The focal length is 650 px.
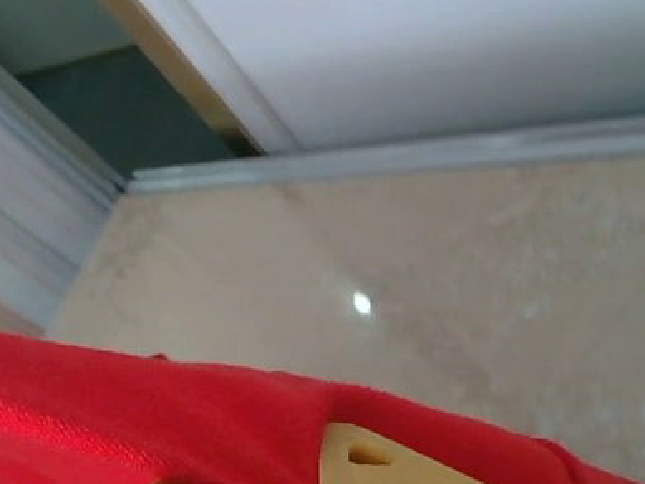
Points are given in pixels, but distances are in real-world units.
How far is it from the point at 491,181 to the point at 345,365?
0.739ft

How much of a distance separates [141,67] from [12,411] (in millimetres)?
3146

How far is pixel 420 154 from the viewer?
70.1cm

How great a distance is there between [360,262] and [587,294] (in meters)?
0.221

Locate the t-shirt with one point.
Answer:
(35, 410)

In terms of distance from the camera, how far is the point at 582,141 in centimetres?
60.8

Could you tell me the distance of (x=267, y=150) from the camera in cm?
93.5

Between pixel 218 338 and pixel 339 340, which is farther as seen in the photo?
pixel 218 338

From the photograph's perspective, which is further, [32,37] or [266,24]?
[32,37]

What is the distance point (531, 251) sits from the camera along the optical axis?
0.568 meters

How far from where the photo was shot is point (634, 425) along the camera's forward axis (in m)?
0.452

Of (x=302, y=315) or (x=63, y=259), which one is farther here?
(x=63, y=259)

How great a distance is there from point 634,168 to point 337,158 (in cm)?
32.5

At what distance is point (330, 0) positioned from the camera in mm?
661

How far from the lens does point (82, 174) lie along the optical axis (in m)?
0.953

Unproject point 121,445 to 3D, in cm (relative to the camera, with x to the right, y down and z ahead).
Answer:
(-2.6, 2.7, 8.6)

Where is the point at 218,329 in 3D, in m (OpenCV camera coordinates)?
(-0.112, 0.093, 0.703)

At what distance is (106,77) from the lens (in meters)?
3.151
